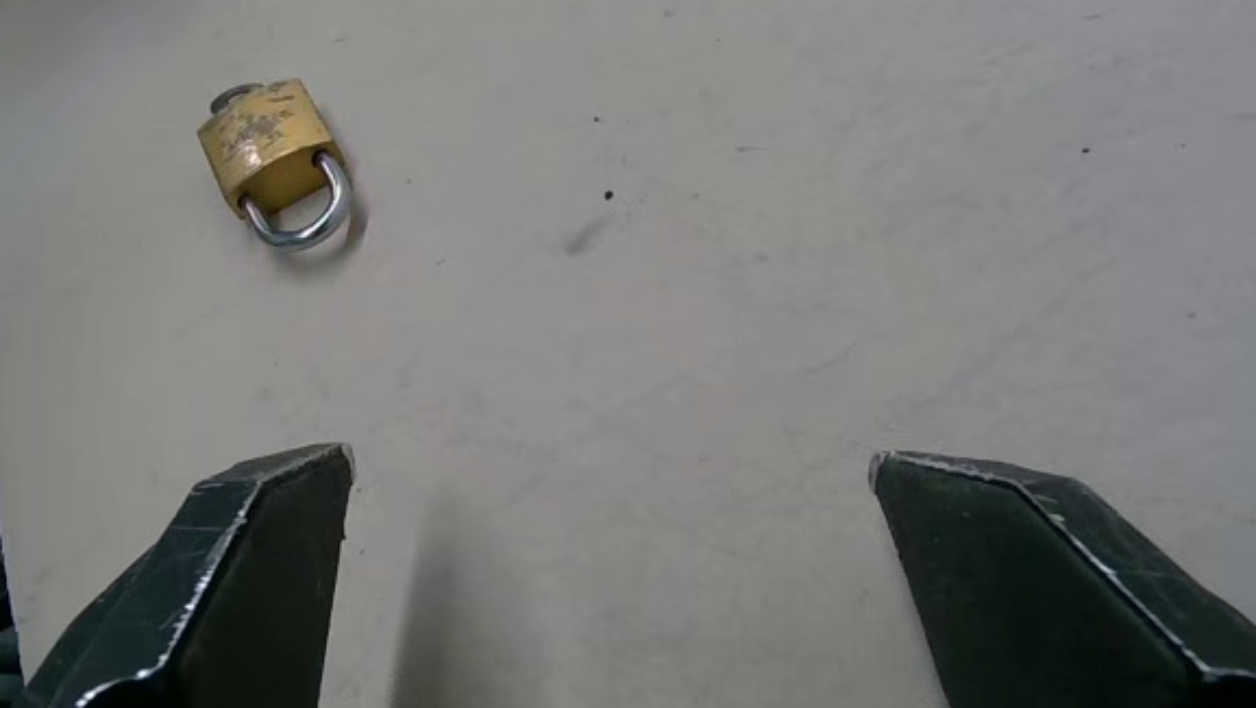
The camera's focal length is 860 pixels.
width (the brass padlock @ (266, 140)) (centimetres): 2.2
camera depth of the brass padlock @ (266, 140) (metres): 0.159
